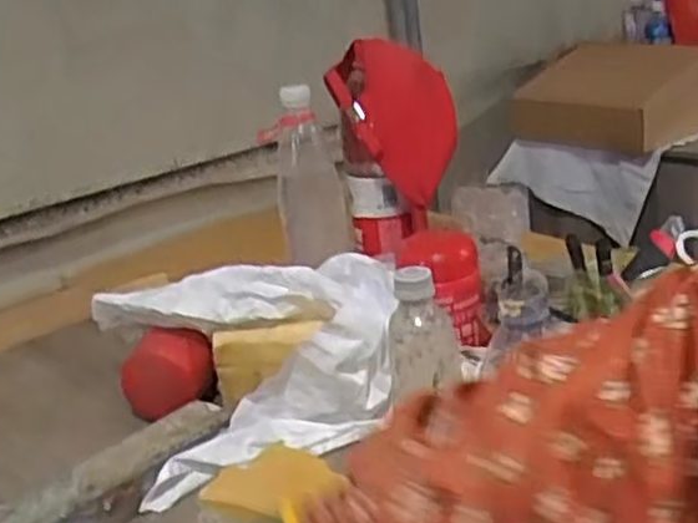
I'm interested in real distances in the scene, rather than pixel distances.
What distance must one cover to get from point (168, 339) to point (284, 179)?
0.704 ft

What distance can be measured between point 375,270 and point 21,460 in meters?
0.355

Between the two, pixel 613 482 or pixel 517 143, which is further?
pixel 517 143

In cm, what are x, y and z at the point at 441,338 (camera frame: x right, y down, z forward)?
(7.3, 6.0, 68.4)

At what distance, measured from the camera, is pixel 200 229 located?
136.5 cm

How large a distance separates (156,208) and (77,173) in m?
0.132

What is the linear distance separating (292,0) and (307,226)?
0.588 meters

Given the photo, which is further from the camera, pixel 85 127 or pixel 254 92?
pixel 254 92

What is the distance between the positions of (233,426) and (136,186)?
633 millimetres

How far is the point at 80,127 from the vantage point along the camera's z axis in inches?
47.02

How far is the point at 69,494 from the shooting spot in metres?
0.682

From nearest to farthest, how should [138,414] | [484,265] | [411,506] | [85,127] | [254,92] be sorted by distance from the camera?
1. [411,506]
2. [138,414]
3. [484,265]
4. [85,127]
5. [254,92]

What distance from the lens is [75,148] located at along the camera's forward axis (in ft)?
3.965

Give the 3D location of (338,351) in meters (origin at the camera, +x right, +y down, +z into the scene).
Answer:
(-0.008, 0.073, 0.719)

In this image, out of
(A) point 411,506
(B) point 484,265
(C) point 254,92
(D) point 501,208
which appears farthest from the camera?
(C) point 254,92

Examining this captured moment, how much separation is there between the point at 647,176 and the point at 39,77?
949 millimetres

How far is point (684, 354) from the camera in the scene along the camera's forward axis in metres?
0.303

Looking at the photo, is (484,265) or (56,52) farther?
(56,52)

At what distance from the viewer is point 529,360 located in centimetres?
33.3

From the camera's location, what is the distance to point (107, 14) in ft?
4.358

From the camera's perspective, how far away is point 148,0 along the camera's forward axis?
4.322 ft

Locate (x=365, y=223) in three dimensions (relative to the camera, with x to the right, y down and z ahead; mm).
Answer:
(20, -44, 1013)

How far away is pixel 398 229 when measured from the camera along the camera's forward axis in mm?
1009
